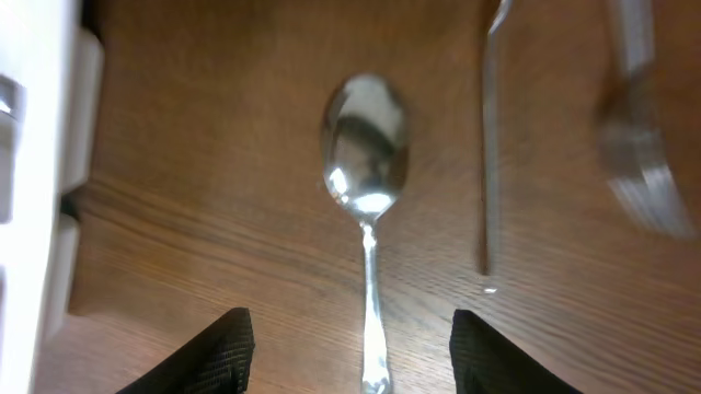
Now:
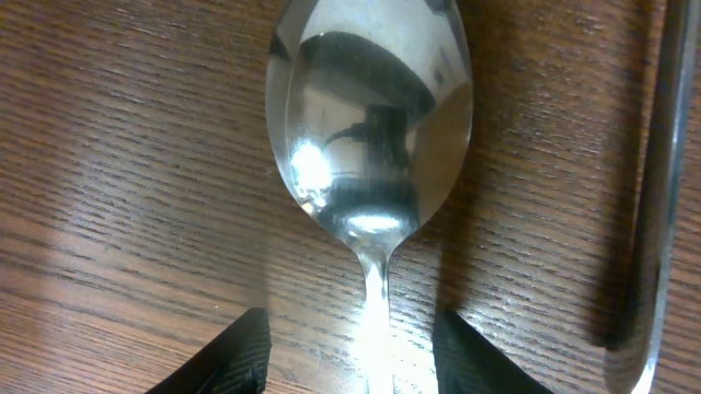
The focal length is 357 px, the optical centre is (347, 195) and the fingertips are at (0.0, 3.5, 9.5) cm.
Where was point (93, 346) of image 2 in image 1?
[216, 278]
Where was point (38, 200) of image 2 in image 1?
[199, 198]
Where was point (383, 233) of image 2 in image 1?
[373, 213]
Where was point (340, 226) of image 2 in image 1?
[352, 210]
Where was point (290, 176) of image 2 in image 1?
[330, 186]
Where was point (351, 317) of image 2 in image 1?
[357, 260]
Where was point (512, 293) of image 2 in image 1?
[439, 248]
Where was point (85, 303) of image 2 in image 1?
[215, 253]
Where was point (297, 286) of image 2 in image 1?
[329, 243]
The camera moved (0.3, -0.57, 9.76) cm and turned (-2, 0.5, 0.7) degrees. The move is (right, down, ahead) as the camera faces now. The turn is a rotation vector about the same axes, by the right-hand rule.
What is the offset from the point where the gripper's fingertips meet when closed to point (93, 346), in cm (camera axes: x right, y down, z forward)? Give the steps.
Same point in image 1: (216, 278)
Lens distortion: small
Without the rotation = (216, 278) rotated by (2, -0.5, -0.7) degrees = (214, 267)
Shift in x = 214 - 93 = 121 px
Pixels from centre = 214 - 347 = -133 px
Depth = (focal length · move right - pixels from centre · move ahead) / shift = (357 · 0.3 - (-133) · 9.76) / 121 = (107.1 - (-1298.08)) / 121 = 1405.18 / 121 = 11.6 cm
Right of the camera = (x - centre x) · depth / focal length = (93 - 347) · 11.6 / 357 = -8.3 cm
Down from the camera = (y - centre y) · depth / focal length = (346 - 195) · 11.6 / 357 = 4.9 cm
From the fingertips = (right, down, depth) - fingertips = (-8.3, 4.9, 11.6) - (0.0, 3.5, 9.5) = (-8.3, 1.4, 2.1) cm
Between the fingers? no
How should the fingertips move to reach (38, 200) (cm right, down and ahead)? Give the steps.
Same point in image 1: (199, 198)
Lens distortion: small
Without the rotation = (199, 198) rotated by (2, -0.5, -0.7) degrees = (195, 187)
Shift in x = 195 - 38 = 157 px
Pixels from centre = 195 - 347 = -152 px
Depth = (focal length · move right - pixels from centre · move ahead) / shift = (357 · 0.3 - (-152) · 9.76) / 157 = (107.1 - (-1483.52)) / 157 = 1590.62 / 157 = 10.1 cm
Right of the camera ≈ -8.9 cm
Down from the camera ≈ 0.2 cm
From the fingertips = (right, down, depth) - fingertips = (-8.9, 0.2, 10.1) - (0.0, 3.5, 9.5) = (-8.9, -3.3, 0.6) cm
Between the fingers? no
